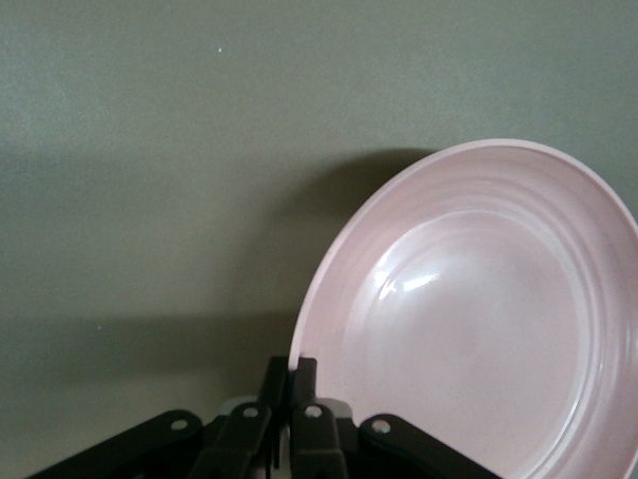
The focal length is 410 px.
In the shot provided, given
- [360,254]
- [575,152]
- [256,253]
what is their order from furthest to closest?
[575,152] → [256,253] → [360,254]

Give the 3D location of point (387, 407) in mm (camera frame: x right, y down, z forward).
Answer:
(29, 72, 174)

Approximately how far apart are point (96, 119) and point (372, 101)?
124 millimetres

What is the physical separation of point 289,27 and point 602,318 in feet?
0.605

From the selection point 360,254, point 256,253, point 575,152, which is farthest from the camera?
point 575,152

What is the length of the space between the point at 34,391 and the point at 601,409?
0.848 feet

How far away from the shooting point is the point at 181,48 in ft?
0.575

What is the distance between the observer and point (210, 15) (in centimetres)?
17.5

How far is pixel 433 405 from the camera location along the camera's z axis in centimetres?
17.6

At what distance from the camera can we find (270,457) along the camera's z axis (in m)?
0.121

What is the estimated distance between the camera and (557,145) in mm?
220

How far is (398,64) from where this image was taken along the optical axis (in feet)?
0.638

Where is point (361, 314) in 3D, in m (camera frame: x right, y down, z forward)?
(0.017, 0.030, 0.163)

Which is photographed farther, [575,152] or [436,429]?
[575,152]

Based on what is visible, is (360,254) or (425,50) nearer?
(360,254)

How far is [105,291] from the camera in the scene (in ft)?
0.627

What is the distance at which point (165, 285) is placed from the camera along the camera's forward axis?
19.6 cm

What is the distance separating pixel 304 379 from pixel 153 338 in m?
0.096

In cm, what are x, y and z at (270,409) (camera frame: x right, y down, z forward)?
(-1.4, 5.1, 12.1)

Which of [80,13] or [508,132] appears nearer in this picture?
[80,13]

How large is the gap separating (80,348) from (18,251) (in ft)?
0.174

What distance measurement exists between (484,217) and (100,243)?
0.170 meters

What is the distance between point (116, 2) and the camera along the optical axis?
167mm
